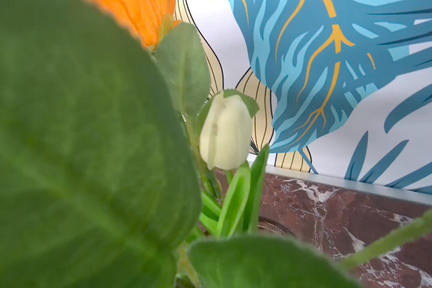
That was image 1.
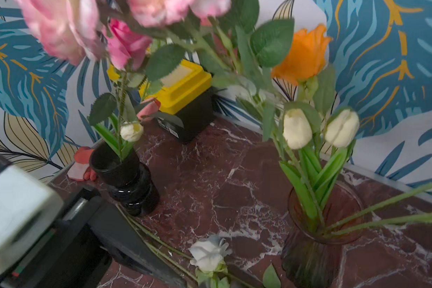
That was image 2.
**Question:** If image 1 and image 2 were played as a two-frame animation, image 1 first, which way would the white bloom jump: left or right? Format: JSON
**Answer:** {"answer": "right"}

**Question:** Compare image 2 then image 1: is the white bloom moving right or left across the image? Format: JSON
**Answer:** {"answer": "left"}

